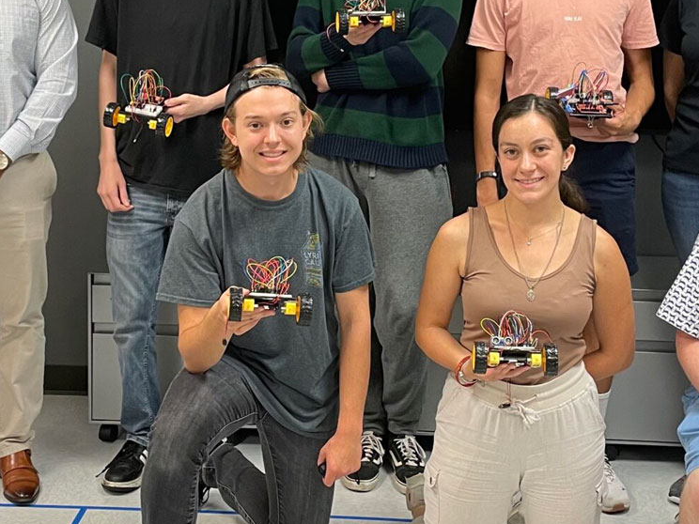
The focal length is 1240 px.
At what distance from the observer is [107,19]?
3553mm

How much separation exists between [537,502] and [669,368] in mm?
1147

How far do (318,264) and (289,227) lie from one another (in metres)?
0.11

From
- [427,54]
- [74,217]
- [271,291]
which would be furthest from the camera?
[74,217]

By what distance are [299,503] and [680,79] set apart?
173 centimetres

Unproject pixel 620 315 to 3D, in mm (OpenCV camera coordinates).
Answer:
(604, 120, 2811)

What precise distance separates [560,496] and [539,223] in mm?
596

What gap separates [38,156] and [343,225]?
1080 mm

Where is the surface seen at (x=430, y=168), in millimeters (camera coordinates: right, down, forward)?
(227, -264, 3506)

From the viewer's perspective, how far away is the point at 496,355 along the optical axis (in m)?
2.54

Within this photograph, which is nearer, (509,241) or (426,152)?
(509,241)

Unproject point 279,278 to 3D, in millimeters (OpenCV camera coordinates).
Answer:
(-152, 35, 2686)

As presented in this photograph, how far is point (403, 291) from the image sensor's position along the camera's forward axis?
11.5 feet

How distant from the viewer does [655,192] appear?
4.13 meters

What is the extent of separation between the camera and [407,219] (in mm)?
3476

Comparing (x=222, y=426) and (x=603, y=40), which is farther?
(x=603, y=40)

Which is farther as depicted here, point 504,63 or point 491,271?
point 504,63

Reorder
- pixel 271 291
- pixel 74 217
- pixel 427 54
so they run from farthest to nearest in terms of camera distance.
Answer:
pixel 74 217 → pixel 427 54 → pixel 271 291

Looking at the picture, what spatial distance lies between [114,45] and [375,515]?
1.52 metres

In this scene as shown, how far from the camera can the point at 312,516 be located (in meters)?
2.89

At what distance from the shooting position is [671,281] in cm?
383

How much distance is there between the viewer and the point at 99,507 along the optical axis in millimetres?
3386

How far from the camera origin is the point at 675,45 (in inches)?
142
